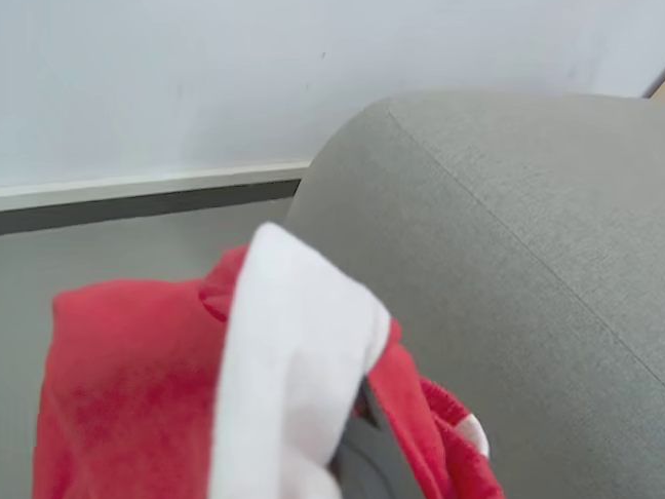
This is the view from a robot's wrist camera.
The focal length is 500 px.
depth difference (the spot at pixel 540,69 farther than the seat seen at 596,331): 29.2 in
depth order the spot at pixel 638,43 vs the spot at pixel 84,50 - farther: the spot at pixel 638,43
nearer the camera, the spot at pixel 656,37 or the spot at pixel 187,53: the spot at pixel 187,53
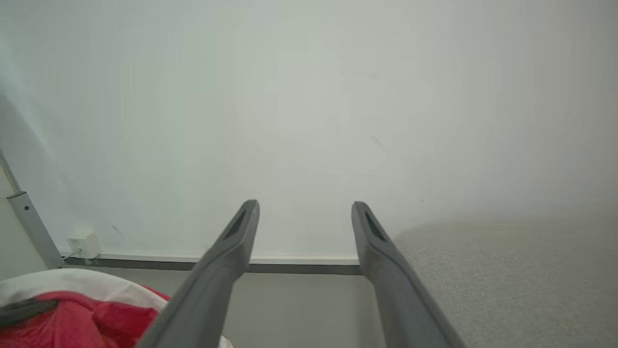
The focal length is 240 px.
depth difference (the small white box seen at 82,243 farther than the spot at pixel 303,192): 5.2 in
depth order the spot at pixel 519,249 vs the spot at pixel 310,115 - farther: the spot at pixel 310,115
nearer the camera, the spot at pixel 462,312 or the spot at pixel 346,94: the spot at pixel 462,312
